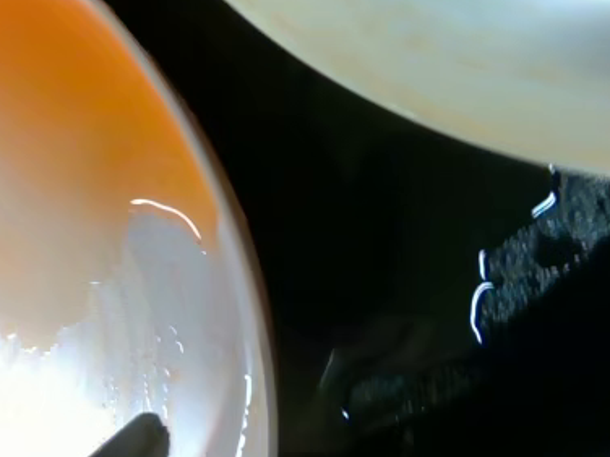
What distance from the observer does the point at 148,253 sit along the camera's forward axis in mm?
111

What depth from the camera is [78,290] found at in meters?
0.118

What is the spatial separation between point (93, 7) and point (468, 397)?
10.5 cm

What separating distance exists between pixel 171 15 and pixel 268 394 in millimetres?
78

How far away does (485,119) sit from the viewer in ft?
0.199

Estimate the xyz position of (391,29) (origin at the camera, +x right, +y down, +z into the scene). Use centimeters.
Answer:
(1.1, -2.5, 6.8)

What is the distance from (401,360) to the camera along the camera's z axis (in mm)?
109

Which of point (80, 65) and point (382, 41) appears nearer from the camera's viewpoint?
point (382, 41)

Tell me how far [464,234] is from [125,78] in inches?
2.78

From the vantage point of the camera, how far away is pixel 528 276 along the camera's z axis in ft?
0.309

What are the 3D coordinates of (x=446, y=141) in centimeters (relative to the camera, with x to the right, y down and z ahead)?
(2.4, -1.5, 9.2)

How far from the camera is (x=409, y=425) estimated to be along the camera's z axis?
0.367ft

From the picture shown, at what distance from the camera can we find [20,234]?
0.391 ft

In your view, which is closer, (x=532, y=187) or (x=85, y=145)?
(x=532, y=187)

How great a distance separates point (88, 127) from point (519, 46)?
8.3cm

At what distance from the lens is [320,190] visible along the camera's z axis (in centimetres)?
10.3

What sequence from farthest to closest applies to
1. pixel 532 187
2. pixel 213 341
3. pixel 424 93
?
pixel 213 341, pixel 532 187, pixel 424 93

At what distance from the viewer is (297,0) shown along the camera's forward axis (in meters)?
0.070

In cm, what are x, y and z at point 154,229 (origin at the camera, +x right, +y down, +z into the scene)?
(-3.1, 0.0, 10.9)

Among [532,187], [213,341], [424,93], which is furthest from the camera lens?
[213,341]

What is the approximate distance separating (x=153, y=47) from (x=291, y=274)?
5.3cm

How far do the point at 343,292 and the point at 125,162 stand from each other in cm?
5.2

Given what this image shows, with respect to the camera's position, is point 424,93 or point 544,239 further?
point 544,239
